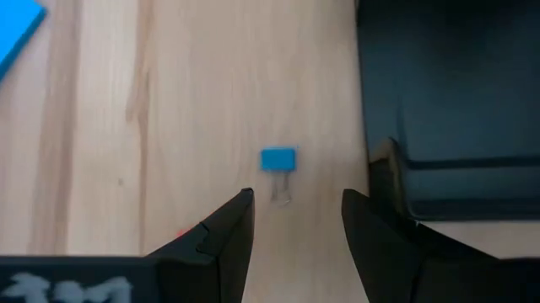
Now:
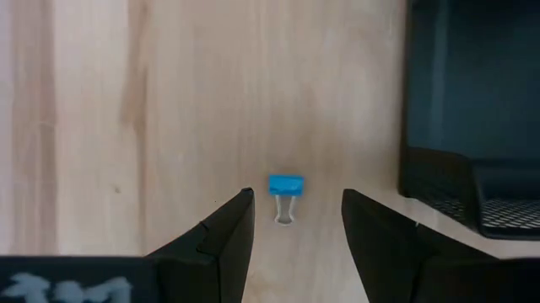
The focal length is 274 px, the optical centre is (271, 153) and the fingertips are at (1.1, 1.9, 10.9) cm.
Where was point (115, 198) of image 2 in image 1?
[118, 190]
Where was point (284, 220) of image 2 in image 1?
[282, 200]
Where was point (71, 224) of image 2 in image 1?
[79, 219]
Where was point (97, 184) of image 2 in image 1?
[104, 178]
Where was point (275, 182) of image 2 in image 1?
[268, 157]
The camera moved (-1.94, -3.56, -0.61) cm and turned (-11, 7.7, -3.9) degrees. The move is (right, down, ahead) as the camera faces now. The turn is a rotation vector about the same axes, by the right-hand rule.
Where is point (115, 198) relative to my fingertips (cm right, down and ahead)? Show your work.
In image 1: (118, 190)
Lens distortion: small
Without the rotation = (118, 190) rotated by (11, -7.7, 3.9) degrees = (66, 125)
Shift in y = 125 - 198 = -73 px
Pixels from centre = 125 - 153 = -28 px
Depth = (focal length * move down - pixels from centre * move ahead) / shift = (274 * (-3.56) - (-28) * (-0.61)) / (-73) = (-975.44 - 17.08) / (-73) = -992.52 / (-73) = 13.6 cm
Right of the camera = (x - centre x) * depth / focal length = (115 - 271) * 13.6 / 274 = -7.7 cm
Down from the camera = (y - centre y) * depth / focal length = (198 - 153) * 13.6 / 274 = 2.2 cm
From the fingertips = (right, down, depth) - fingertips = (-7.7, 2.2, 13.6) - (1.1, 1.9, 10.9) = (-8.8, 0.3, 2.7) cm
Would the fingertips close on that exact spot? no
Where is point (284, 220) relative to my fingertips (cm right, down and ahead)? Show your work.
In image 1: (282, 200)
Lens distortion: small
Without the rotation = (282, 200) rotated by (11, -7.7, 3.9) degrees = (244, 146)
Shift in y = 146 - 220 = -74 px
Pixels from centre = 146 - 153 = -7 px
Depth = (focal length * move down - pixels from centre * move ahead) / shift = (274 * (-3.56) - (-7) * (-0.61)) / (-74) = (-975.44 - 4.27) / (-74) = -979.71 / (-74) = 13.2 cm
Right of the camera = (x - centre x) * depth / focal length = (284 - 271) * 13.2 / 274 = 0.6 cm
Down from the camera = (y - centre y) * depth / focal length = (220 - 153) * 13.2 / 274 = 3.2 cm
From the fingertips = (right, down, depth) - fingertips = (0.6, 3.2, 13.2) - (1.1, 1.9, 10.9) = (-0.5, 1.3, 2.3) cm
Would the fingertips close on that exact spot? no
